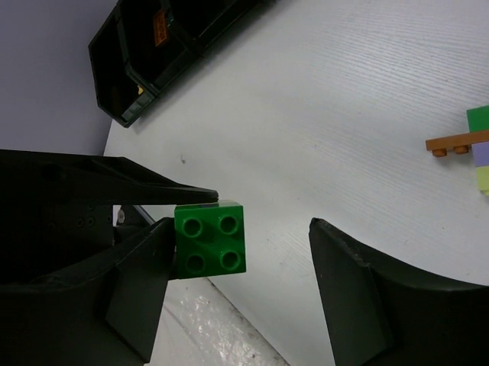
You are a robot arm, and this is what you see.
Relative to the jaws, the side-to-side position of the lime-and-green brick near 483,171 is 19.0 centimeters to the right.
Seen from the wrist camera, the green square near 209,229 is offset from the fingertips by 1.4 centimeters to the left.
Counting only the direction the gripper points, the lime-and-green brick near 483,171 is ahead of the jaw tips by 8.0 centimeters.
